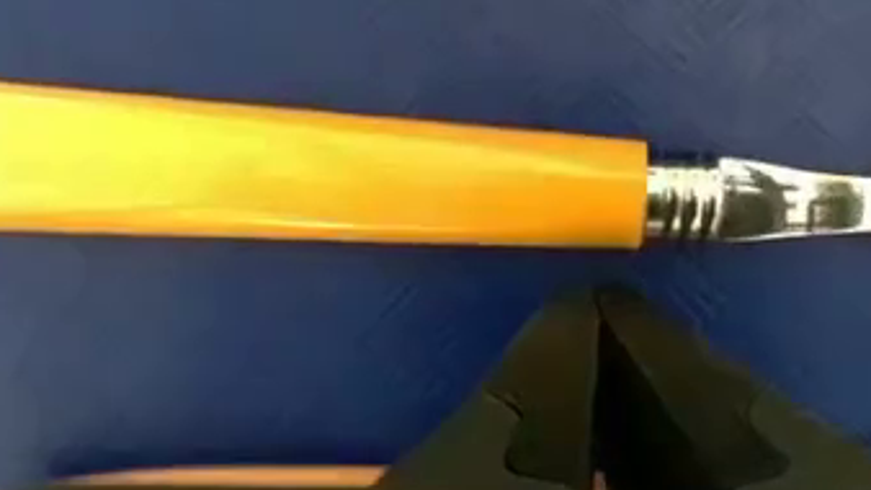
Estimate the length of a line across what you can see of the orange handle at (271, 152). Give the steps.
Physical span ≈ 1.6 cm
Edges: (266, 235), (274, 108)
Span in pixels = √((274 - 266)² + (235 - 108)²) = 127 px
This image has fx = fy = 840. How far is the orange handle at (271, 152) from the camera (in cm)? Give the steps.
Distance = focal length · physical span / span in pixels = 840 · 1.6 / 127 = 10.6 cm
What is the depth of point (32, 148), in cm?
10.2
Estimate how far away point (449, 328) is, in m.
0.109
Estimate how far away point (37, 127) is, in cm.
10.2
